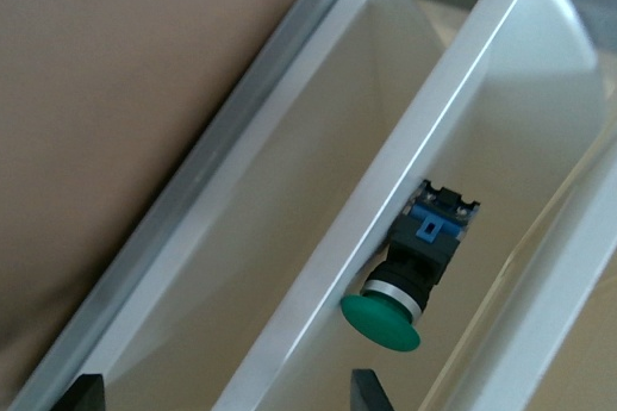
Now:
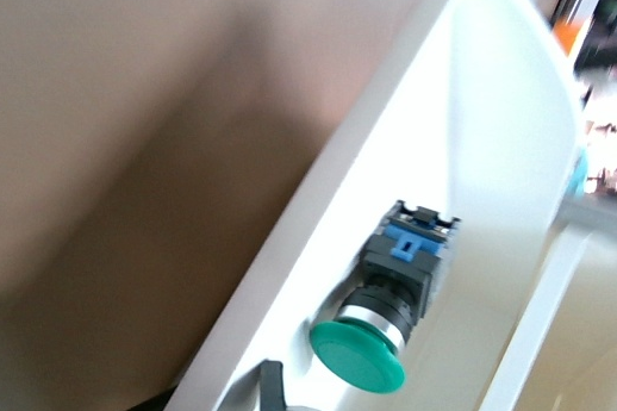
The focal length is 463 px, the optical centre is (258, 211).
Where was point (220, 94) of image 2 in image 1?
out of view
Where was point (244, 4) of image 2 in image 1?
out of view
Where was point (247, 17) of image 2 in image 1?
out of view
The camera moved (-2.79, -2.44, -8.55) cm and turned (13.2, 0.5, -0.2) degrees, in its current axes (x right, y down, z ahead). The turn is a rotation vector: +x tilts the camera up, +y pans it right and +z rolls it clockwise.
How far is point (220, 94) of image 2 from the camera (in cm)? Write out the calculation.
Match in image 1: out of view, so can't triangulate
Estimated depth ~ 21.1 cm
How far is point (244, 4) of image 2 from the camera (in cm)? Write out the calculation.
Match in image 1: out of view, so can't triangulate
Estimated depth ~ 20.0 cm
